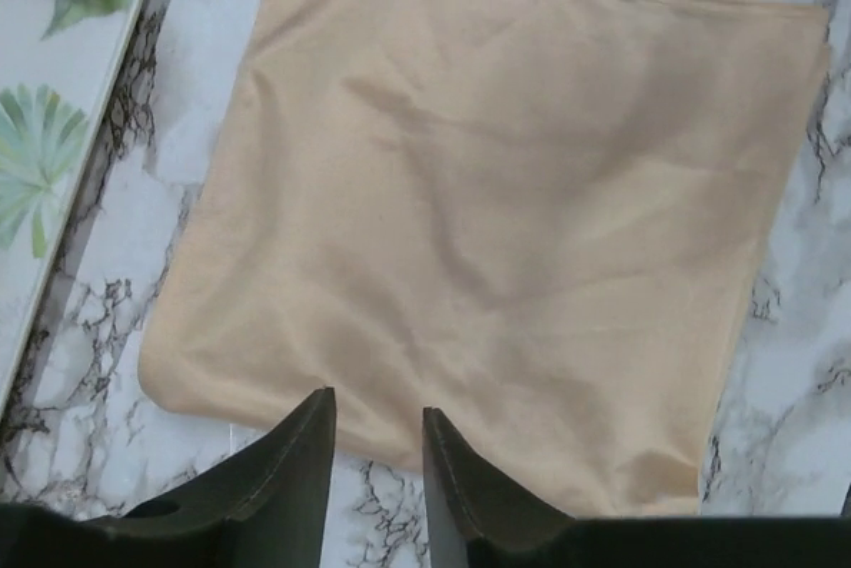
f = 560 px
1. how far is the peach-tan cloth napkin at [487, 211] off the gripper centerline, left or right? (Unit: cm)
right 4.7
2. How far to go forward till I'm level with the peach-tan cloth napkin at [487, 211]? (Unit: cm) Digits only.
13.1
